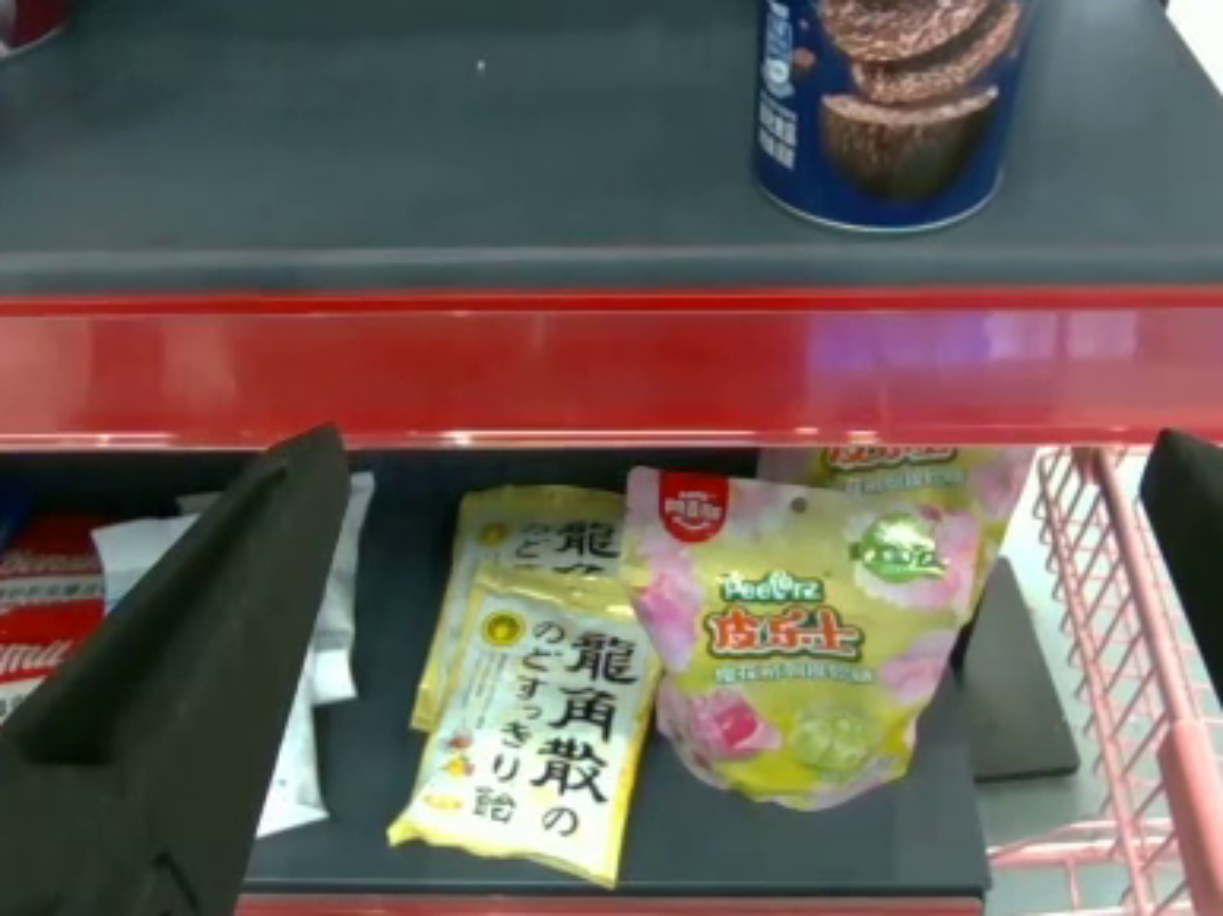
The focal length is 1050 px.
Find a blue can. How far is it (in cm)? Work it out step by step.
Location: (888, 71)
Endpoints: (760, 73), (1017, 81)
Size in pixels = sqrt((1017 - 760)^2 + (81 - 73)^2) = 257 px
True size ≈ 5.8 cm
Depth = focal length * true size / size in pixels = 1050 * 5.8 / 257 = 23.7 cm
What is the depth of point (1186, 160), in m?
0.27
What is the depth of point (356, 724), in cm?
64.0
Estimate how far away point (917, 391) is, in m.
0.26
